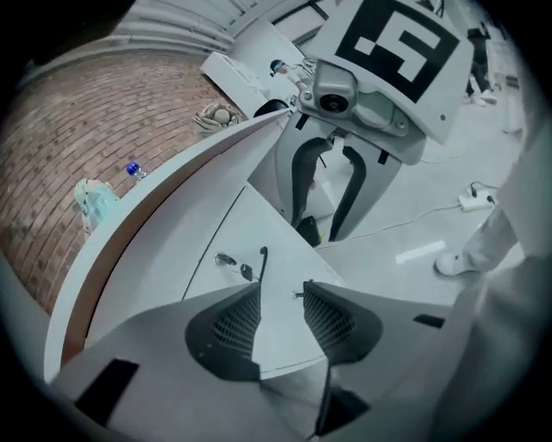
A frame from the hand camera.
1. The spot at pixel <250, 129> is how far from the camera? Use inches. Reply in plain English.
From where the picture was taken, the spot at pixel <250, 129> is about 10.1 inches away.
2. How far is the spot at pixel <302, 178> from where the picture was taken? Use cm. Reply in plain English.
The spot at pixel <302, 178> sits 12.8 centimetres from the camera.
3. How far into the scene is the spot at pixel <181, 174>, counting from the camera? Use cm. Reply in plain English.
Seen from the camera, the spot at pixel <181, 174> lies at a depth of 12.2 centimetres.
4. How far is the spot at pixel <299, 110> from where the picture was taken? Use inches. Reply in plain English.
The depth of the spot at pixel <299, 110> is 3.6 inches.
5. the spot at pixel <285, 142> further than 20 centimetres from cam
No
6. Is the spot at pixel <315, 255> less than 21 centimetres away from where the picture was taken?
No
